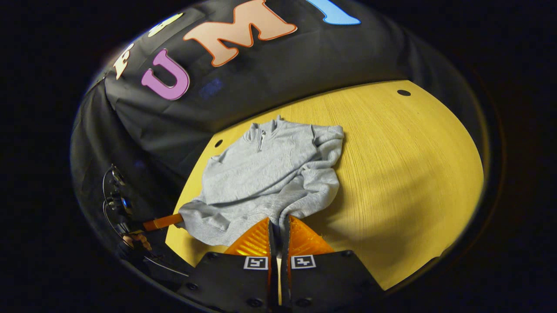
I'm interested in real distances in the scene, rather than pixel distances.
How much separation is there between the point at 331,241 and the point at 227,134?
0.670 meters

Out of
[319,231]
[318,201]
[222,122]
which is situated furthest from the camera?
[222,122]

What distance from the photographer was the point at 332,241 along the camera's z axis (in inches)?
7.05

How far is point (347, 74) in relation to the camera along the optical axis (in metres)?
0.387

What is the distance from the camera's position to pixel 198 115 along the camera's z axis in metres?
0.597

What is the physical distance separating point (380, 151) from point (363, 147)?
0.144 ft

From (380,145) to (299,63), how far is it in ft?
1.336

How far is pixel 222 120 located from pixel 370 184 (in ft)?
2.326

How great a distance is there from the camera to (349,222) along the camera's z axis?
18.8cm

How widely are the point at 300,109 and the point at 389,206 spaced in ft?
1.578

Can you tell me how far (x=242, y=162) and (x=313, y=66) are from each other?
45.1cm

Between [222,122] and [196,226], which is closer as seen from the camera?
[196,226]

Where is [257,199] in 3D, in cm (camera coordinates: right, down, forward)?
(-4.4, 9.3, 27.8)

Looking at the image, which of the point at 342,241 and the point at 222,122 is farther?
the point at 222,122

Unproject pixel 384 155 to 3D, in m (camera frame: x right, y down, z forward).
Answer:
(0.220, -0.011, 0.232)

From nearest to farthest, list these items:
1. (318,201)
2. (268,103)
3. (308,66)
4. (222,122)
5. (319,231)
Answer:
(318,201) → (319,231) → (308,66) → (268,103) → (222,122)

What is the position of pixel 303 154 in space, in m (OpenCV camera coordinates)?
(0.046, -0.011, 0.254)

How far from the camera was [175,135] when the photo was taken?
2.166ft

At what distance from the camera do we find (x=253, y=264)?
0.057m

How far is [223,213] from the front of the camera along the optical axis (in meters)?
0.291

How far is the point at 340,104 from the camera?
41.8cm

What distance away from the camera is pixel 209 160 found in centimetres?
45.9
